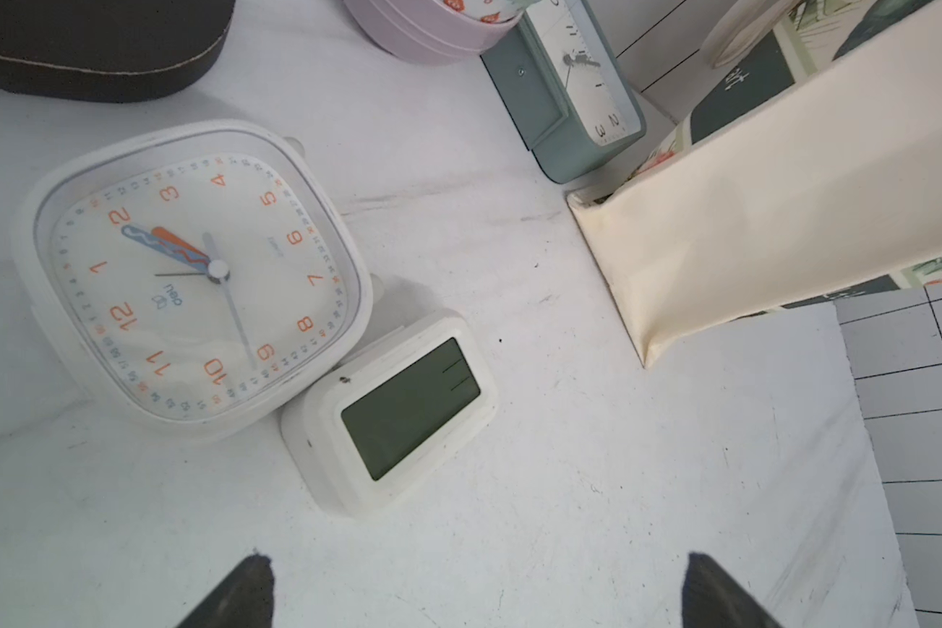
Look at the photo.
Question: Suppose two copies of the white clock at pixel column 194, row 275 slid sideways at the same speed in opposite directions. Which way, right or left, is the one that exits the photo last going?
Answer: right

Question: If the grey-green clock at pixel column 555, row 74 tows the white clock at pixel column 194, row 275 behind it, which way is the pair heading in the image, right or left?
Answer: right

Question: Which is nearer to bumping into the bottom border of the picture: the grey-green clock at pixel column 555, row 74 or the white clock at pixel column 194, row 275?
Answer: the white clock

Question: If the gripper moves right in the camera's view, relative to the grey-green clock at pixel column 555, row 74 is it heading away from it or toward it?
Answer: toward it

